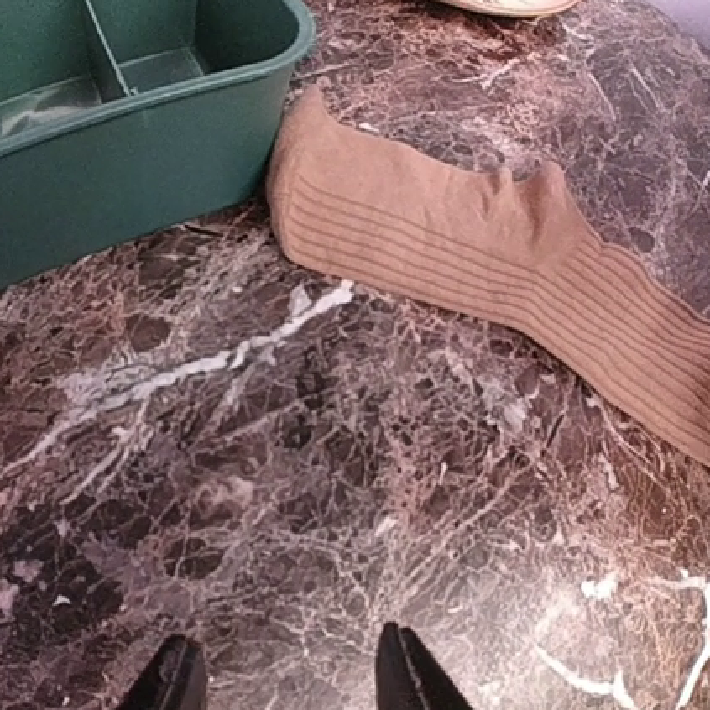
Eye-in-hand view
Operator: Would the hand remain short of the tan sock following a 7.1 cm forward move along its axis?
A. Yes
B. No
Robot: A.
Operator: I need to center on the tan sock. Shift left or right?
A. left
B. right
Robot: B.
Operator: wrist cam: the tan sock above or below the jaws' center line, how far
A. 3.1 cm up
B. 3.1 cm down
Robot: A.
